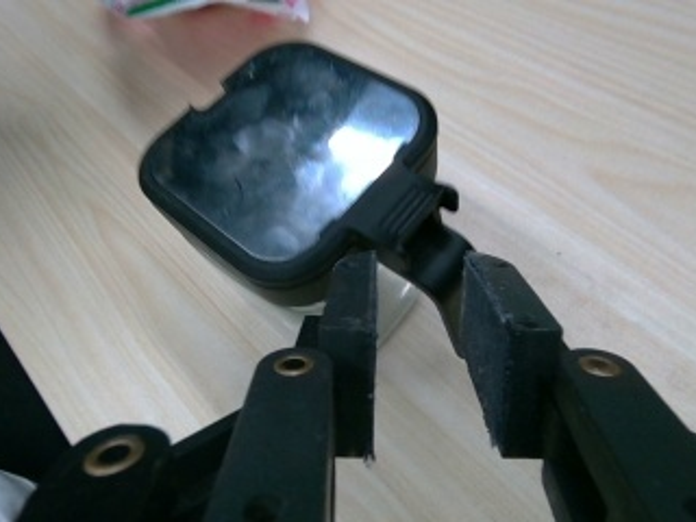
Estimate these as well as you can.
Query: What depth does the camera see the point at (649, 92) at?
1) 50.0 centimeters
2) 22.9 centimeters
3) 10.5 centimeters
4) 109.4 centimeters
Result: 2
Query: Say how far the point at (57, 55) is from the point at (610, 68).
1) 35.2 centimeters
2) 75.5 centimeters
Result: 1
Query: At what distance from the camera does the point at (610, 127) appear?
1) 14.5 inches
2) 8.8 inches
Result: 2
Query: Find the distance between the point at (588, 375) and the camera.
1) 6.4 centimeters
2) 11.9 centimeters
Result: 1
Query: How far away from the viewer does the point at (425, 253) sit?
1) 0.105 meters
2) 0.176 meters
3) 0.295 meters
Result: 1
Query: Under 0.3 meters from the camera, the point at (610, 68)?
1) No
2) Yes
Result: 2
